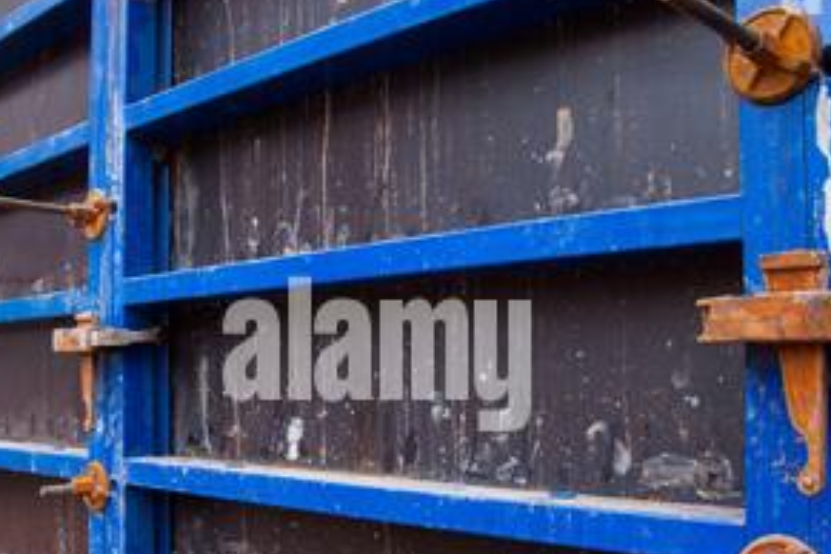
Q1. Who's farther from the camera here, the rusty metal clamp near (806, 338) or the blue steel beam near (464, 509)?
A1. blue steel beam

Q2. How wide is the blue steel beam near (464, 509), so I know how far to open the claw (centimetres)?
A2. 5.2

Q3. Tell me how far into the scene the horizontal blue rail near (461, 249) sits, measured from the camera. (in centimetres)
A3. 143.1

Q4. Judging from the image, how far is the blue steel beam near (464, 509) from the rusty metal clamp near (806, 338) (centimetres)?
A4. 47.1

